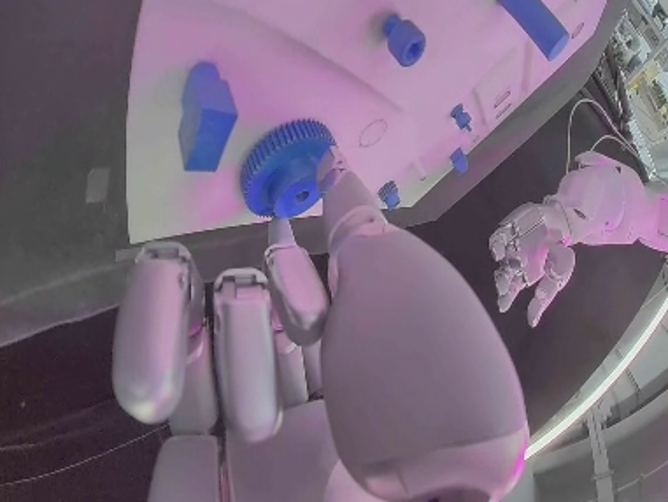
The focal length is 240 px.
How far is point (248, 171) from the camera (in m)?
0.113
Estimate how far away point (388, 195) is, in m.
0.254
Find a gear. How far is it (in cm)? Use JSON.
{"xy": [286, 172], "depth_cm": 11.6}
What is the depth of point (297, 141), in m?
0.110
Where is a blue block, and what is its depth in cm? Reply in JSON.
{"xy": [207, 116], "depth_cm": 5.6}
